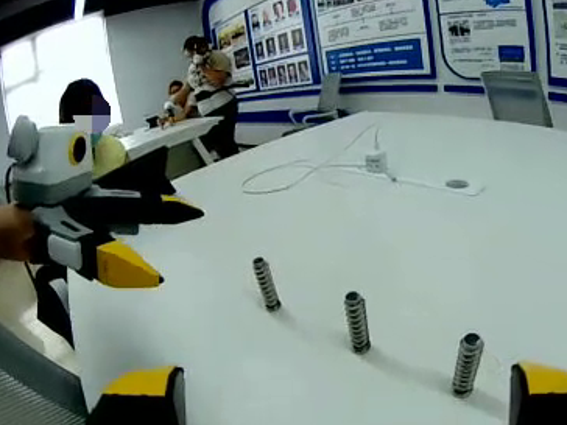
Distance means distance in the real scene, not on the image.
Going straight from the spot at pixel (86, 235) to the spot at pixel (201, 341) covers 16.5 centimetres.
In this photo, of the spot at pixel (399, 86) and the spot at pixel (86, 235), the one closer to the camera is the spot at pixel (86, 235).
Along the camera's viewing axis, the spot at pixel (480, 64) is 173.1 centimetres out.
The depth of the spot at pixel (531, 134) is 68.1 centimetres.
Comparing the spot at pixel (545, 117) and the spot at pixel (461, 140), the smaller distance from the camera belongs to the spot at pixel (461, 140).
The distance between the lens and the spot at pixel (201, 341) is 30.1 centimetres.
